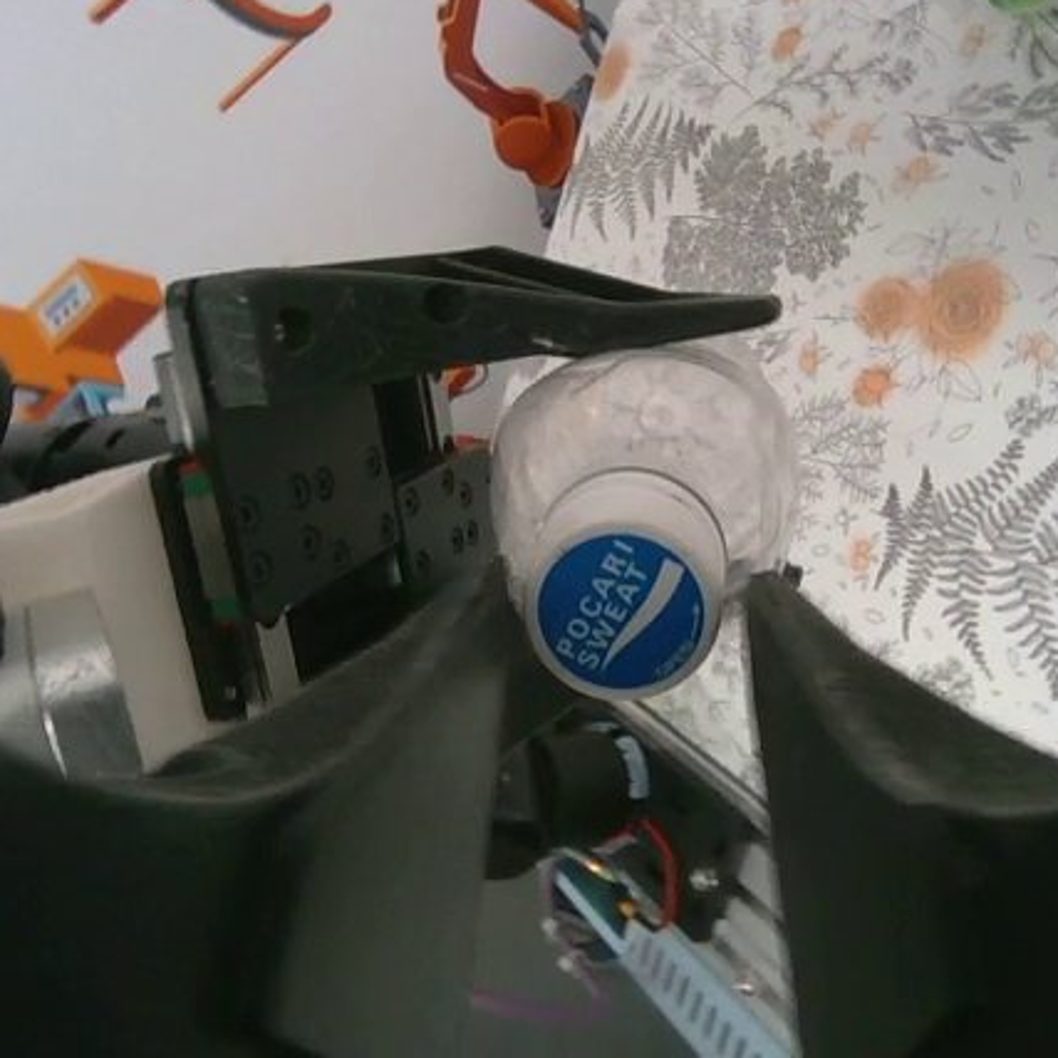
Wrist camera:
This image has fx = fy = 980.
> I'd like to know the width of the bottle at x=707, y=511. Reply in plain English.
Just about 5.9 centimeters.
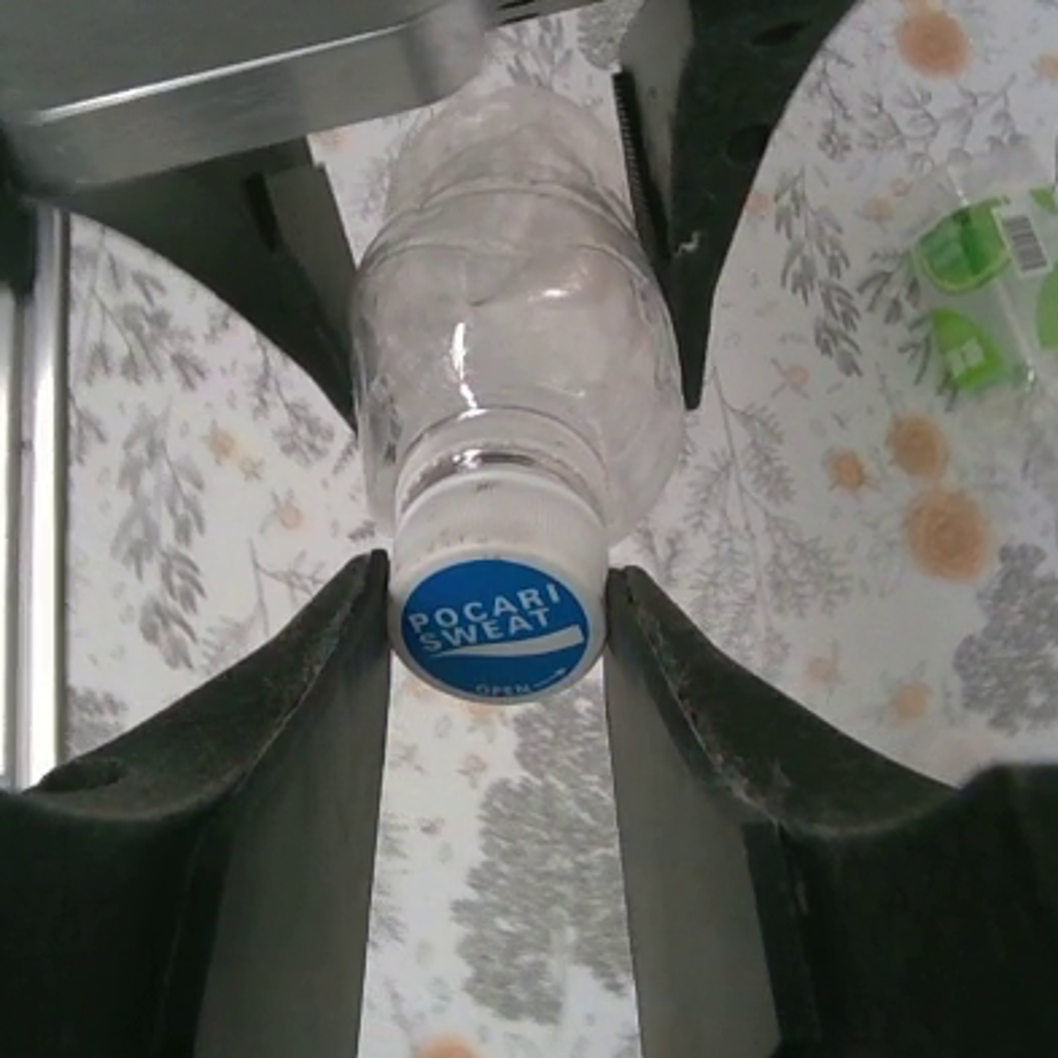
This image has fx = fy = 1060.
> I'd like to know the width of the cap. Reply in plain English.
Just about 2.7 centimeters.
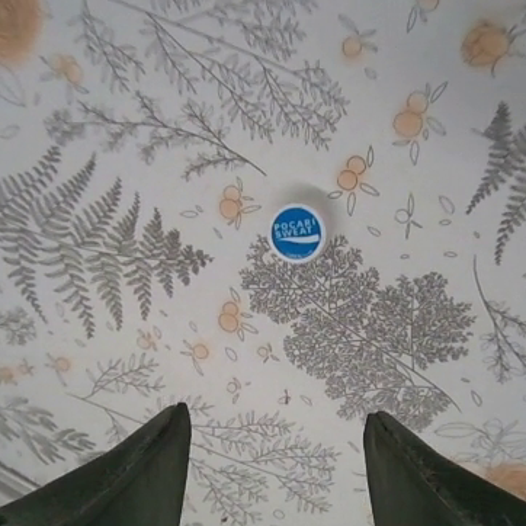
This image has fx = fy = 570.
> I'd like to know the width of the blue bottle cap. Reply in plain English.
Just about 2.7 centimeters.
